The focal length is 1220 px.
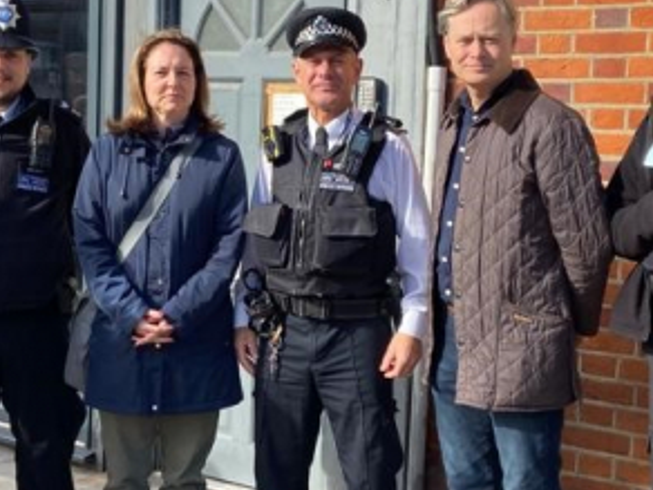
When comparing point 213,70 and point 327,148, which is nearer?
point 327,148

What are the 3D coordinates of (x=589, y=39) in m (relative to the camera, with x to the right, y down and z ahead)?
(0.88, -0.69, 4.06)

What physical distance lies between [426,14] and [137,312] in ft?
5.13

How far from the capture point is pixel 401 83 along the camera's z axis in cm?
448

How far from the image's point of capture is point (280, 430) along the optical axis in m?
3.71

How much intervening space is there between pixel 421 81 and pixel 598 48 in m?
0.68

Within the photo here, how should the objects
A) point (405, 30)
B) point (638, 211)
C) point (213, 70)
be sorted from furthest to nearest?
point (213, 70) > point (405, 30) > point (638, 211)

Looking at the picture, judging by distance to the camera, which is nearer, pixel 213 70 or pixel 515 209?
pixel 515 209

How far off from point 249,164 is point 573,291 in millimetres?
2171

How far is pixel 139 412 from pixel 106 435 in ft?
0.69

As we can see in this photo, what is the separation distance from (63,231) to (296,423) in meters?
1.00

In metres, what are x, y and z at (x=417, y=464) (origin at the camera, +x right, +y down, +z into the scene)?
(0.33, 0.81, 4.52)

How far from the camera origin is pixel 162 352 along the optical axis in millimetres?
3713

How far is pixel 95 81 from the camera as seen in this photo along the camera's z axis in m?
5.56

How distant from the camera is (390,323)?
3.65 metres

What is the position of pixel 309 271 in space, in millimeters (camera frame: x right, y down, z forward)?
(-49, 78, 3569)

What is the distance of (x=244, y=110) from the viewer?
17.0ft

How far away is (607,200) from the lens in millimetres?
3379

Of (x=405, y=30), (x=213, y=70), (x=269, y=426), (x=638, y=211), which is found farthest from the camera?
(x=213, y=70)

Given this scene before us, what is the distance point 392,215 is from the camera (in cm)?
360

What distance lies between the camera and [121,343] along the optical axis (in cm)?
372

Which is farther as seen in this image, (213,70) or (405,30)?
(213,70)

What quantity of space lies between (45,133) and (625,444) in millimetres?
2181
